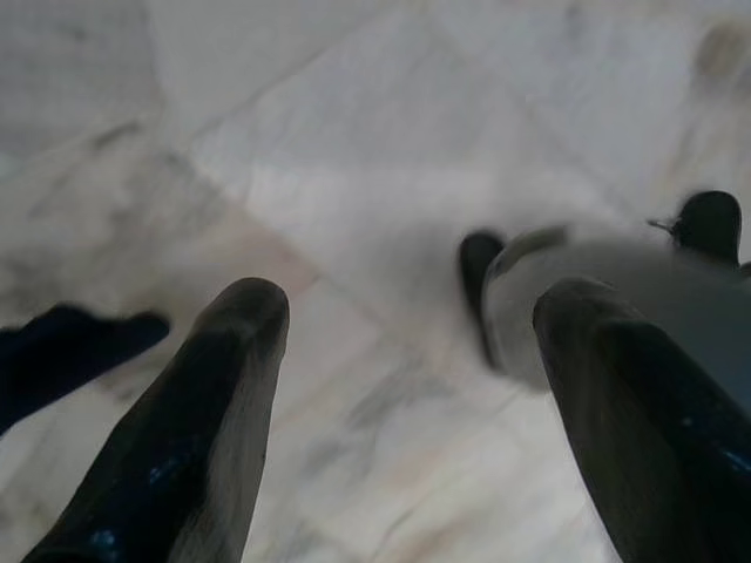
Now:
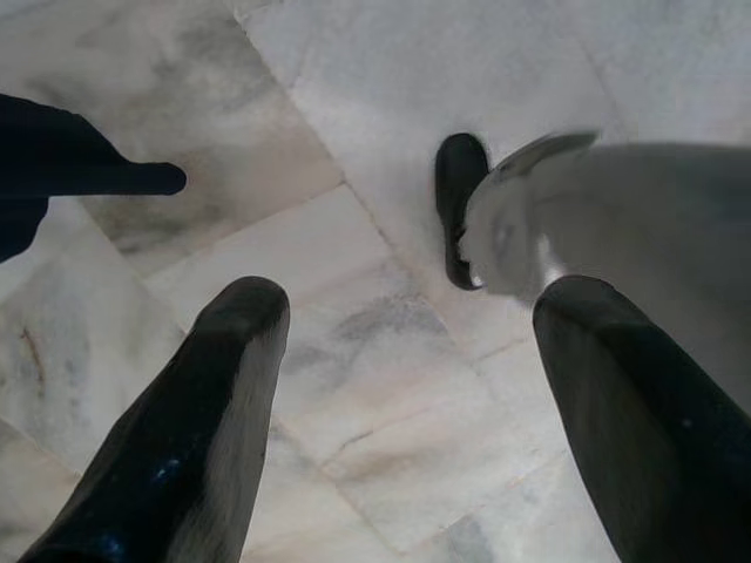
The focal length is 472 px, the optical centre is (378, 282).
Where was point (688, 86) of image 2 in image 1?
[616, 102]
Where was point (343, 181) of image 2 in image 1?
[318, 275]
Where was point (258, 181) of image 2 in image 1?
hidden
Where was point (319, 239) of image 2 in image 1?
[310, 337]
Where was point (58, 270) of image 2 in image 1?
[58, 435]
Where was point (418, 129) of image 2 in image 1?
[376, 208]
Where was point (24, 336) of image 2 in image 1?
[37, 512]
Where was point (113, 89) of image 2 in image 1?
[74, 248]
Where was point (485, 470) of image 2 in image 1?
[536, 518]
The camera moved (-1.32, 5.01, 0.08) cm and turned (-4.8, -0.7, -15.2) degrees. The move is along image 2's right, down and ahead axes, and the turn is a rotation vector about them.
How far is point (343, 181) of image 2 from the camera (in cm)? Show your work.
Match in image 1: (318, 275)
Lens distortion: small
With the camera's turn undone = (318, 275) rotated by (4.8, 0.7, 15.2) degrees = (333, 221)
Disparity in y = 221 − 181 = 40 px
Pixels from centre = 221 − 282 = -61 px
Depth = (focal length × move down − pixels from centre × move ahead) / disparity = (472 × 5.01 − (-61) × 0.08) / 40 = (2364.72 − (-4.88)) / 40 = 2369.6 / 40 = 59.2 cm
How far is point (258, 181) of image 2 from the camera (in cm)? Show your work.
Match in image 1: hidden, so can't triangulate
Estimated depth ≈ 59.1 cm
